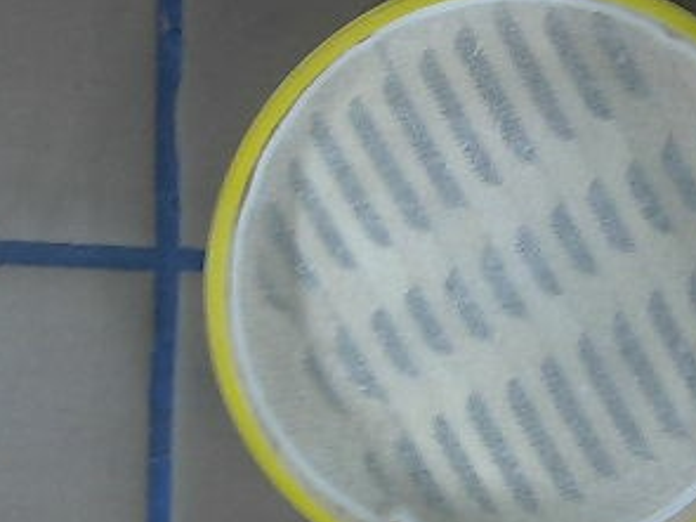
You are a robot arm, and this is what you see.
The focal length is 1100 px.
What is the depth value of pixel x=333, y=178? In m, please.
Pixel x=333, y=178 lies at roughly 0.414m from the camera.

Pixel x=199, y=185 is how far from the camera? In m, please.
In this image, the depth of pixel x=199, y=185 is roughly 0.442m.

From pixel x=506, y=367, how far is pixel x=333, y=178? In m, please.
The distance separating pixel x=506, y=367 and pixel x=333, y=178 is roughly 0.099m.

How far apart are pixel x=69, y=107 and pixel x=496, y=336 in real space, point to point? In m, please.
A string stretched from pixel x=69, y=107 to pixel x=496, y=336 would measure 0.191m.

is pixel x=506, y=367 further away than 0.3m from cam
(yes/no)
yes

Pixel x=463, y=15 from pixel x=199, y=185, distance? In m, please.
The segment joining pixel x=463, y=15 and pixel x=199, y=185 has a length of 0.126m.

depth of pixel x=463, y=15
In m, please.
Along the camera's viewing axis, pixel x=463, y=15 is 0.400m out.

